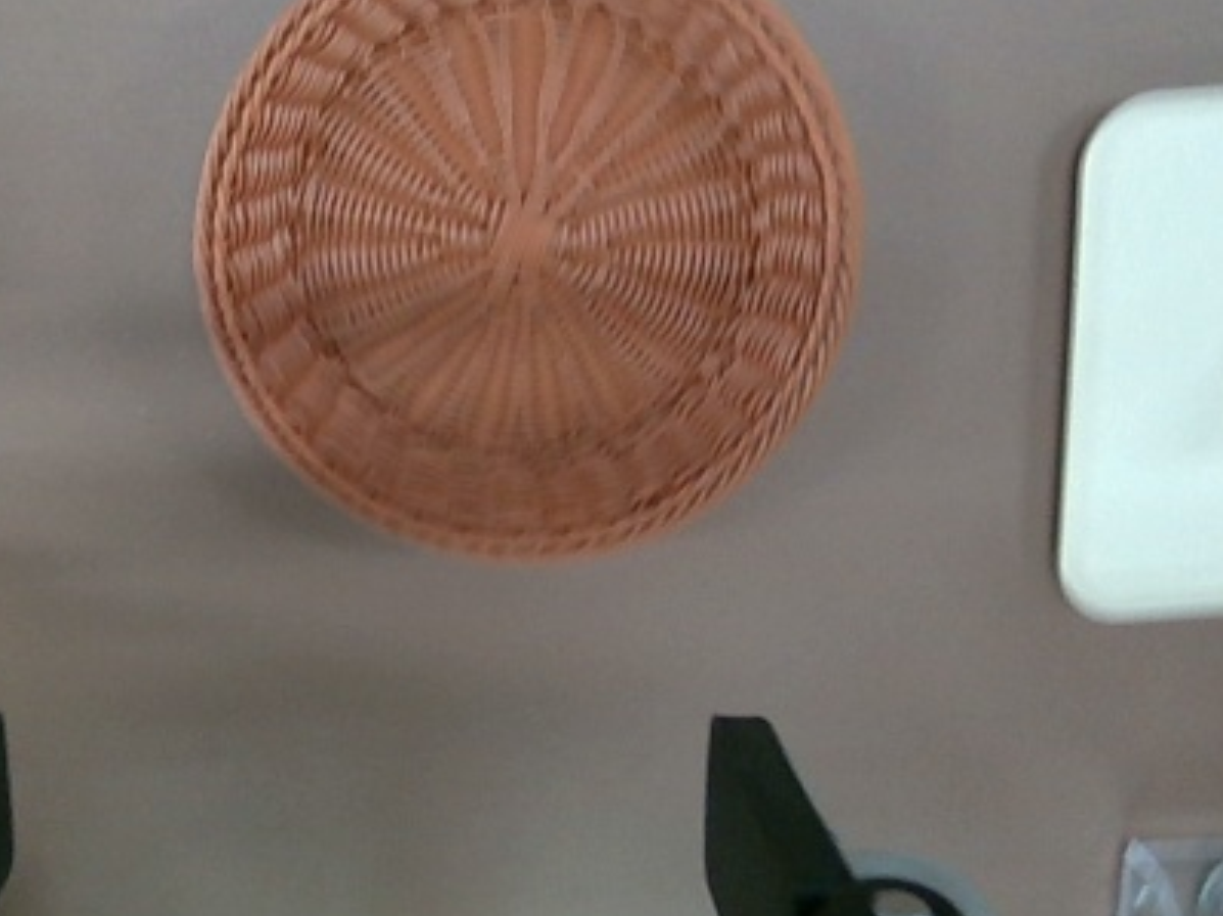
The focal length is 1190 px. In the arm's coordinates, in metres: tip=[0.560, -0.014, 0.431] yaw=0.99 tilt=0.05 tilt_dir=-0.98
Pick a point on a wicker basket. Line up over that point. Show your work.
Wicker basket: at (525, 222)
Going straight down, the gripper lands at: (442, 276)
Gap right in the picture ≈ 0.039 m
Gap up in the picture ≈ 0.026 m
Picture right, in the arm's axes = (cos(yaw), sin(yaw)) = (cos(0.99), sin(0.99)) = (0.549, 0.836)
Picture up, in the arm's axes = (-sin(yaw), cos(yaw)) = (-0.836, 0.549)
Move = gap right · picture right + gap up · picture up = 0.039 · (0.549, 0.836) + 0.026 · (-0.836, 0.549) = (0.000, 0.047) m
New position = tip + move = (0.560, -0.014) + (0.000, 0.047) = (0.560, 0.033) m
Length of the move = √(0.000² + 0.047²) = 0.047 m
Already lined up (within 0.02 m)? 0.047 ≥ 0.02, so no
